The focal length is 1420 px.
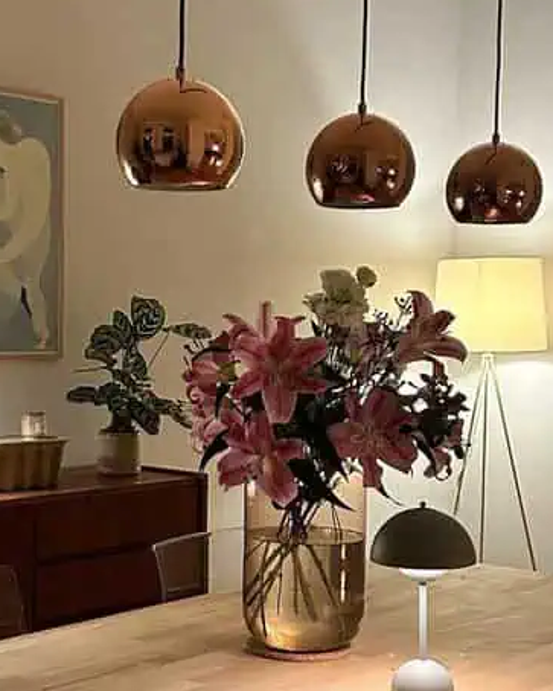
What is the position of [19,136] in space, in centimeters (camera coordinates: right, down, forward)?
(-71, -58, 391)

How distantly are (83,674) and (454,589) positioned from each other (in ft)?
3.37

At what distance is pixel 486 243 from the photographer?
5608 mm

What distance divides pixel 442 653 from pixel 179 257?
224 cm

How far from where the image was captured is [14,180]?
391cm

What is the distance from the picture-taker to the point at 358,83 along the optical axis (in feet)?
17.1

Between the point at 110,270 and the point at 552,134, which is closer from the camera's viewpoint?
the point at 110,270

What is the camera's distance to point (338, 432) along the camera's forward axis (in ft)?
7.48

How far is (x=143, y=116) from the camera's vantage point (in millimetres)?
2276

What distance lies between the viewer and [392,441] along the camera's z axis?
2.27 m

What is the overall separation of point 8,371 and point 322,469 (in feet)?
5.91

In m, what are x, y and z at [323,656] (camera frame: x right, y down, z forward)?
(0.08, 0.52, 2.40)

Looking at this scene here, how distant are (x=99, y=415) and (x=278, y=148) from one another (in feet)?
3.91

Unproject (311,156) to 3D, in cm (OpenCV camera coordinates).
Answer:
(7, -36, 273)

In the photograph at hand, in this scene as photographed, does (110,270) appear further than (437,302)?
No

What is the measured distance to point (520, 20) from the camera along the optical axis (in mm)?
5465

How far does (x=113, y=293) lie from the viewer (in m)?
4.23

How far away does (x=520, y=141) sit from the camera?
5450mm

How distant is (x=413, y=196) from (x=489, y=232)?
0.38 meters

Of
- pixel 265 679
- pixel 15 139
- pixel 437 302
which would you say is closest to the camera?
pixel 265 679

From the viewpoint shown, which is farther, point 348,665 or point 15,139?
point 15,139

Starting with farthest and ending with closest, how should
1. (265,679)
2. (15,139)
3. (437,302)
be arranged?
(437,302) > (15,139) > (265,679)

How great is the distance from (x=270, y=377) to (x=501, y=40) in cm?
357
